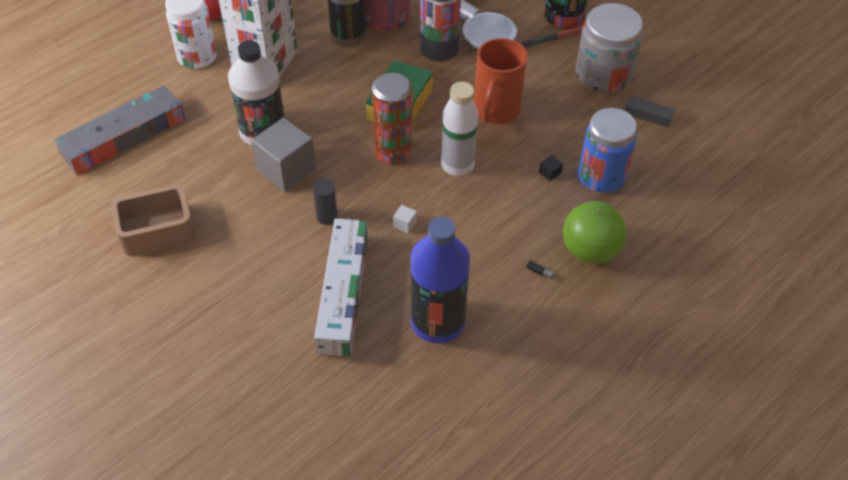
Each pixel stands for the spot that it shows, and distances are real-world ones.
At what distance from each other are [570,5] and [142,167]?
0.691 meters

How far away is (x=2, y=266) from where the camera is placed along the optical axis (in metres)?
1.285

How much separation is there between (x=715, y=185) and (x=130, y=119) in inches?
32.59

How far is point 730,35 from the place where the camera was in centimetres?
157.2

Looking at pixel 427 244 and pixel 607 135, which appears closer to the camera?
pixel 427 244

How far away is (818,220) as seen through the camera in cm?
134.6

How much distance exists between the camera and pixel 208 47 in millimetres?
1489

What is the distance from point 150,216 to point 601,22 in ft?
2.271

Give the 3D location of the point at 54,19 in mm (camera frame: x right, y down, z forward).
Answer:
(-589, -352, 1578)

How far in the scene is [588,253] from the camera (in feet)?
4.116

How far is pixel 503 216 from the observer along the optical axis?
1345mm

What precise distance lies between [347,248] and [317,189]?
0.298ft

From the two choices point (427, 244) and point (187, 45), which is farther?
point (187, 45)

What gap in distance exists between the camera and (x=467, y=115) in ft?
4.272

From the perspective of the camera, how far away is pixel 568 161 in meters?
1.406

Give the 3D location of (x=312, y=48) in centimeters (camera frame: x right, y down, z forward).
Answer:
(-17.4, -29.9, 154.3)

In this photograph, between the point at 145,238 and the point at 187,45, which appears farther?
the point at 187,45
